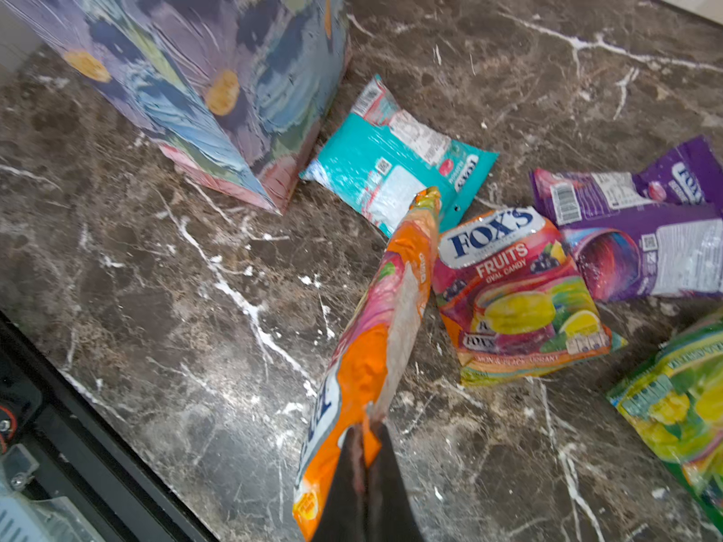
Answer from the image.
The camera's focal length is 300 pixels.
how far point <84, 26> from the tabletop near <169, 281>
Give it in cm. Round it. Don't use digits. twenty-one centimetres
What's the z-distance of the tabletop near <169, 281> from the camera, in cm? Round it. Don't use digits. thirty-three centimetres
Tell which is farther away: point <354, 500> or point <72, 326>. point <72, 326>
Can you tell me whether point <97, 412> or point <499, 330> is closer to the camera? point <499, 330>
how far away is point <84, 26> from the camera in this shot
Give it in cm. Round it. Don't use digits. seventeen centimetres
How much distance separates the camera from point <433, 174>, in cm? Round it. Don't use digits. twenty-nine centimetres
